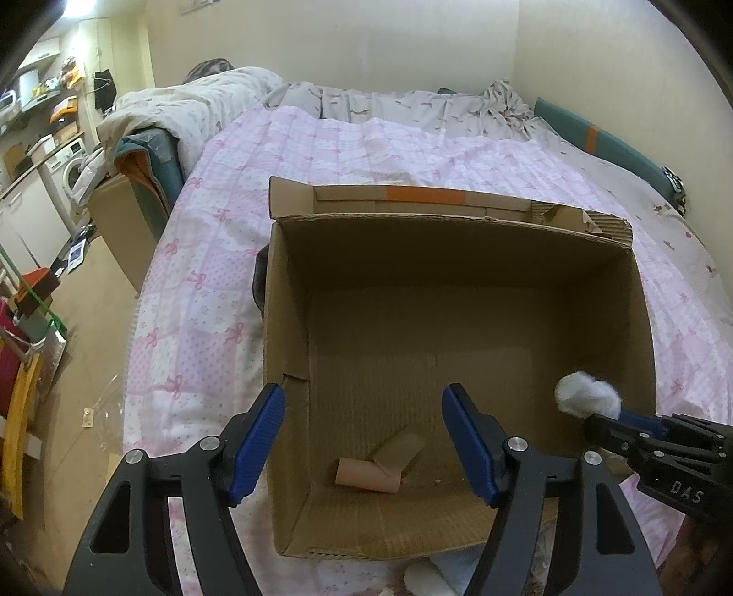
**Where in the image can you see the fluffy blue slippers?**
No fluffy blue slippers in this image.

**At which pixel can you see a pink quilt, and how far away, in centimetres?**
(x=205, y=274), 30.0 cm

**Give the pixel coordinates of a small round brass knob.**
Not in view.

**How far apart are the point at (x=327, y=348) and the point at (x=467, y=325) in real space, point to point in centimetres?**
Approximately 12.3 cm.

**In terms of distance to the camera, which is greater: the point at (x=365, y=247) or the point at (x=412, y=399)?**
The point at (x=412, y=399).

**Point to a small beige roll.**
(x=374, y=467)

